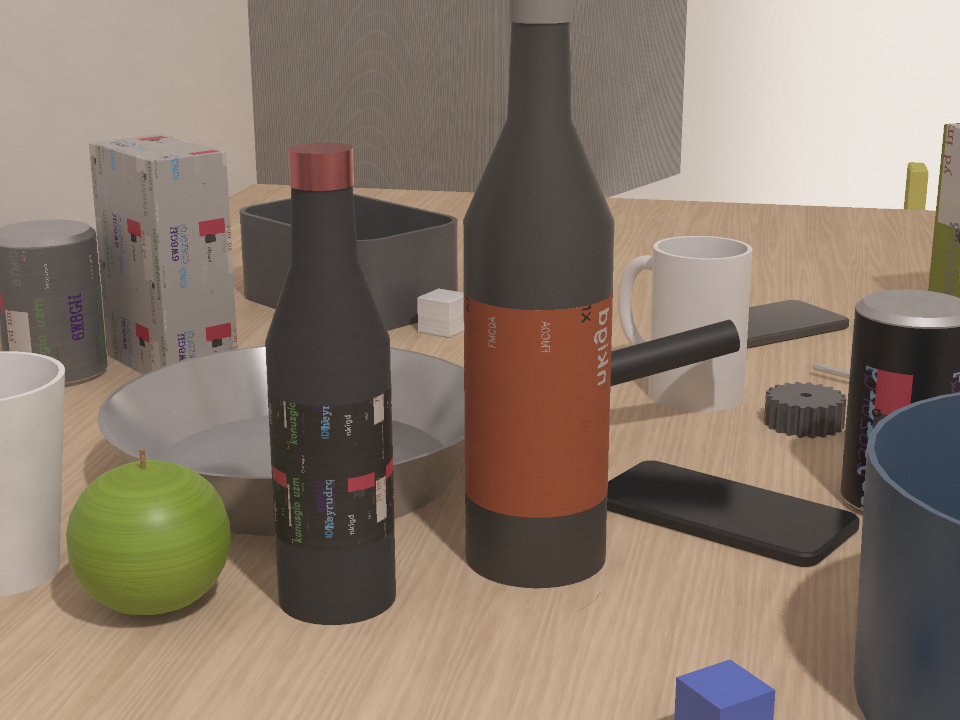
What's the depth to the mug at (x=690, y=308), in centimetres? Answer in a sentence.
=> The camera is separated from the mug at (x=690, y=308) by 98.1 cm.
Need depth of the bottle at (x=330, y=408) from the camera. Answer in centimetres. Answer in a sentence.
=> The estimated depth of the bottle at (x=330, y=408) from the camera is 68.2 cm.
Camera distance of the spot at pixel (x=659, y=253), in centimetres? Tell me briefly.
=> The depth of the spot at pixel (x=659, y=253) is 98.8 cm.
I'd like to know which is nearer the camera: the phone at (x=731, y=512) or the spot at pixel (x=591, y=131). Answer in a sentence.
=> In this photo, of the phone at (x=731, y=512) and the spot at pixel (x=591, y=131), the one closer to the camera is the phone at (x=731, y=512).
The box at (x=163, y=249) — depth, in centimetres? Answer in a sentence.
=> The distance between the camera and the box at (x=163, y=249) comes out to 102.2 cm.
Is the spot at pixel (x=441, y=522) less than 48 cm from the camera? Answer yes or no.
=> no
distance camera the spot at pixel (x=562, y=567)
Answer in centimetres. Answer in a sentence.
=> The estimated depth of the spot at pixel (x=562, y=567) from the camera is 75.2 cm.
